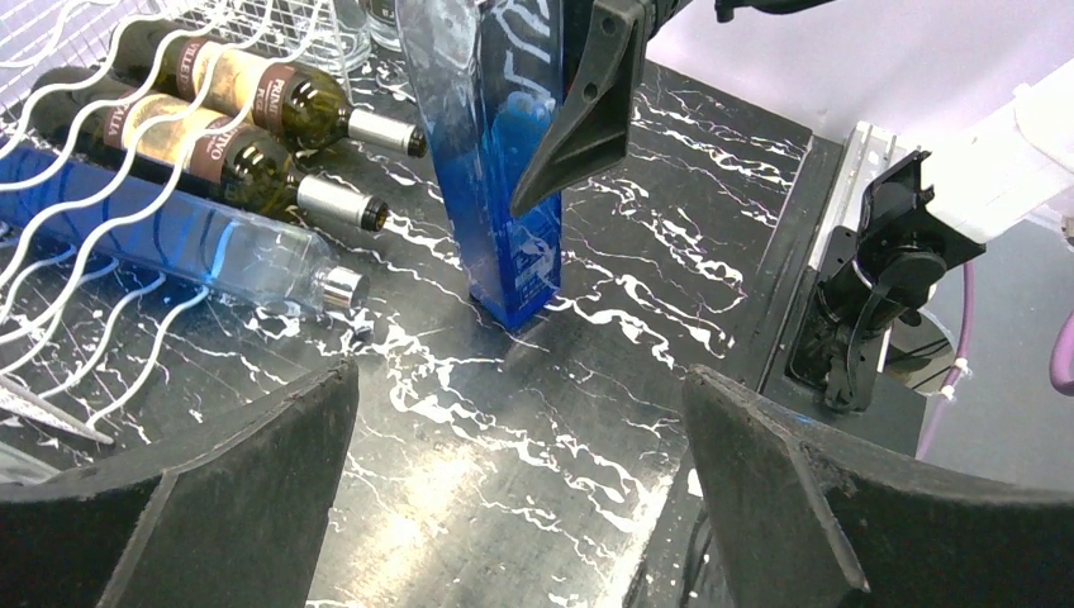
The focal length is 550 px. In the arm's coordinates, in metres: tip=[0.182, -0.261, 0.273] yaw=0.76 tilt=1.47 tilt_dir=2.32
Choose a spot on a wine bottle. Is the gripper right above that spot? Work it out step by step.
Wine bottle: pixel (240, 171)
Going straight down, the gripper lands at: (476, 550)
Gap right in the picture ≈ -0.204 m
Gap up in the picture ≈ 0.263 m
Picture right, in the arm's axes = (cos(yaw), sin(yaw)) = (cos(0.76), sin(0.76)) = (0.725, 0.689)
Picture up, in the arm's axes = (-sin(yaw), cos(yaw)) = (-0.689, 0.725)
Move = gap right · picture right + gap up · picture up = -0.204 · (0.725, 0.689) + 0.263 · (-0.689, 0.725) = (-0.329, 0.050) m
Goal = tip + move = (0.182, -0.261) + (-0.329, 0.050) = (-0.147, -0.211) m
Distance to move = √((-0.329)² + 0.050²) = 0.333 m
Lined up (within 0.02 m)? 0.333 ≥ 0.02, so no
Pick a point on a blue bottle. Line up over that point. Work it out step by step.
Blue bottle: pixel (483, 47)
Going straight down, the gripper lands at: (476, 550)
Gap right in the picture ≈ -0.016 m
Gap up in the picture ≈ 0.171 m
Picture right, in the arm's axes = (cos(yaw), sin(yaw)) = (cos(0.76), sin(0.76)) = (0.725, 0.689)
Picture up, in the arm's axes = (-sin(yaw), cos(yaw)) = (-0.689, 0.725)
Move = gap right · picture right + gap up · picture up = -0.016 · (0.725, 0.689) + 0.171 · (-0.689, 0.725) = (-0.129, 0.113) m
Goal = tip + move = (0.182, -0.261) + (-0.129, 0.113) = (0.053, -0.148) m
Distance to move = √((-0.129)² + 0.113²) = 0.171 m
Lined up already (within 0.02 m)? 0.171 ≥ 0.02, so no
